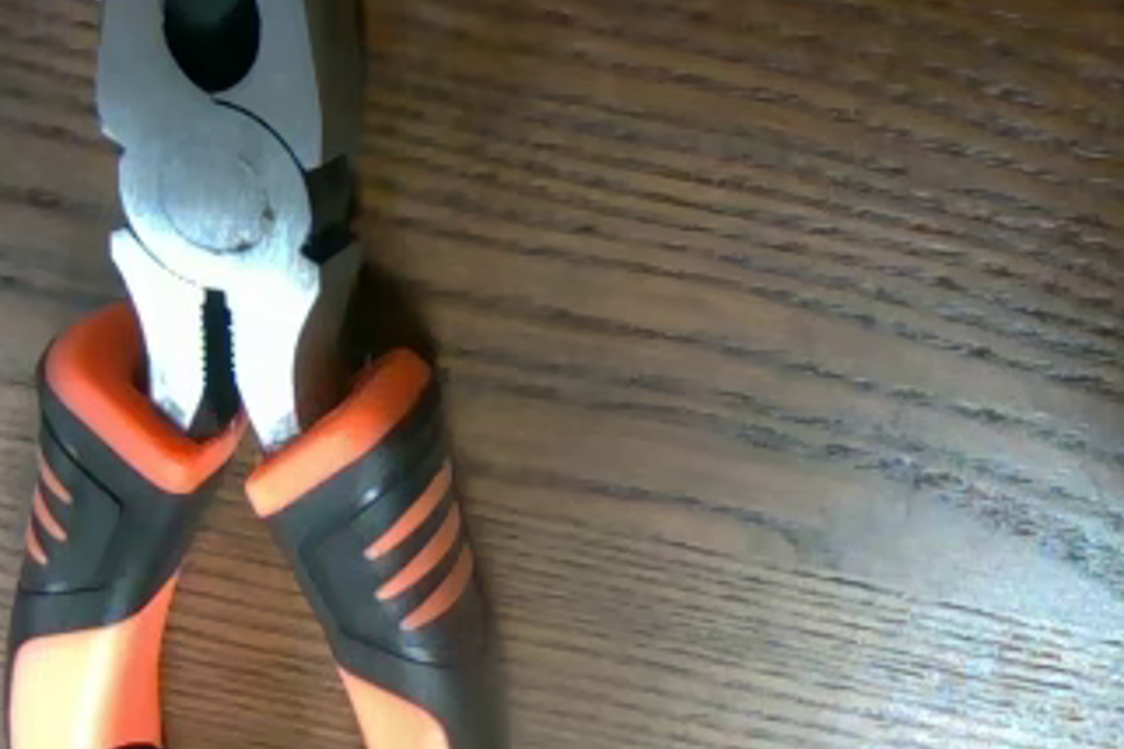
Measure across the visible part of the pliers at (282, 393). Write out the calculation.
Real size ≈ 3.4 cm
Opposite edges: (40, 393), (439, 393)
Size in pixels = 439 - 40 = 399 px
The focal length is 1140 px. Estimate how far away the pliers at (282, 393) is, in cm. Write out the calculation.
Depth = focal length × real size / size in pixels = 1140 × 3.4 / 399 = 9.7 cm
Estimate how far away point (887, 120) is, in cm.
10.1
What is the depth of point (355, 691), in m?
0.11
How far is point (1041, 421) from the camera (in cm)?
11.3
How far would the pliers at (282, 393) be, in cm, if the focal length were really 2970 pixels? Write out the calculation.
Depth = focal length × real size / size in pixels = 2970 × 3.4 / 399 = 25.3 cm
